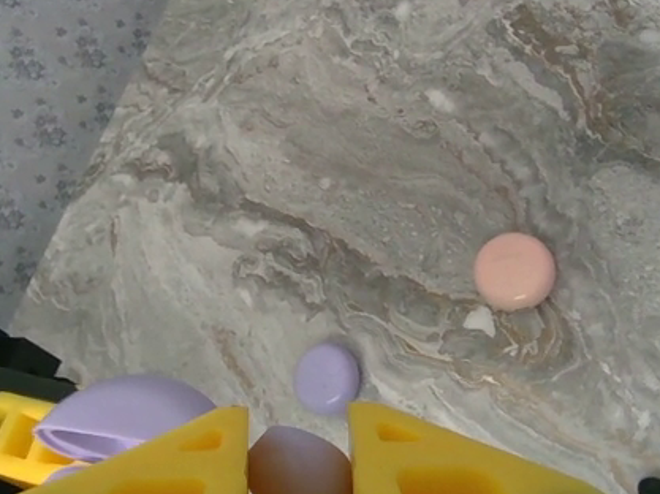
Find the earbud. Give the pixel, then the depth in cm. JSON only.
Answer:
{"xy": [299, 480], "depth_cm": 8.8}

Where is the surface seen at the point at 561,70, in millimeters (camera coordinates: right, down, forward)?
(163, -125, 436)

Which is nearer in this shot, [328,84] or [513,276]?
[513,276]

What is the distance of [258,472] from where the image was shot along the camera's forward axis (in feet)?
0.29

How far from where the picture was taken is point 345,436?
0.44 m

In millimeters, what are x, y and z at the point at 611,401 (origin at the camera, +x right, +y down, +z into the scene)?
(154, 84, 354)

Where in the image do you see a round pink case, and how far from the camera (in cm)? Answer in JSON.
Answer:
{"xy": [515, 271], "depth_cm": 38.7}

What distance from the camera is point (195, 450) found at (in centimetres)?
7.9

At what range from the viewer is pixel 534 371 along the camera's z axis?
0.38 meters

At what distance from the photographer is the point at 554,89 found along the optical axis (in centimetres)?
43.4

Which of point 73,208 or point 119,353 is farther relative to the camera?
point 73,208

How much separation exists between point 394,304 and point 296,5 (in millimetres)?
345

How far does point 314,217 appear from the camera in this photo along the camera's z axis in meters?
0.51

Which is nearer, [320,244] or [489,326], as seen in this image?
[489,326]

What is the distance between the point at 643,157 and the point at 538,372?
0.15 metres

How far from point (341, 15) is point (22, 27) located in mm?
387

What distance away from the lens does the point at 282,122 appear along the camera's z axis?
22.40 inches

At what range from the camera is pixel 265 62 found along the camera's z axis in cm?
61.2

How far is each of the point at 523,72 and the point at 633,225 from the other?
0.468 ft

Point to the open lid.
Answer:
[125,404]
